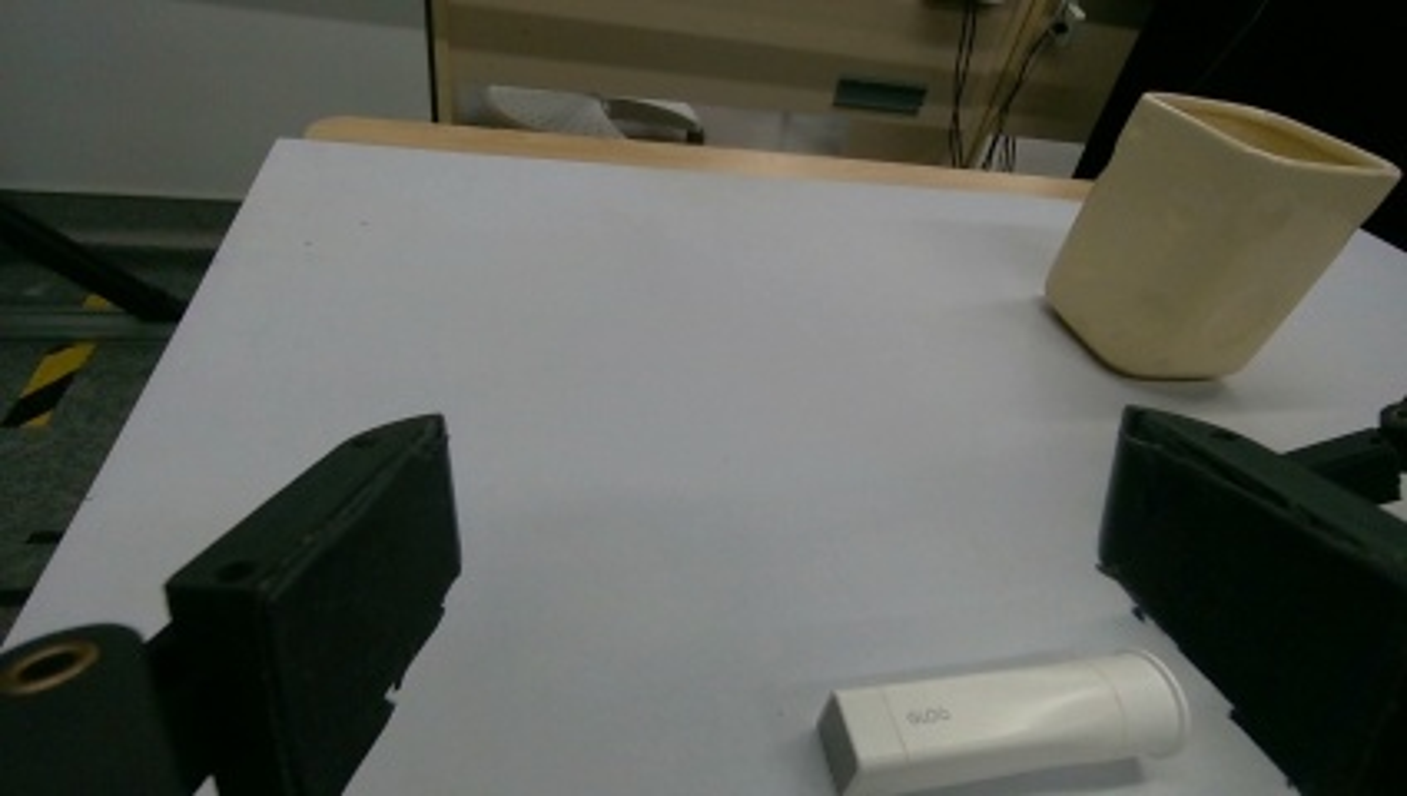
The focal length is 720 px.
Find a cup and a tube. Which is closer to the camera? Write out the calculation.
Cup: pixel (1212, 233), depth ≈ 29.0 cm
Tube: pixel (1003, 724), depth ≈ 17.0 cm
Comparison: 17.0 < 29.0
Answer: tube
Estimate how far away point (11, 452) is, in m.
0.890
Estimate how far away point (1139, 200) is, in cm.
31.5
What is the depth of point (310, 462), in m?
0.220
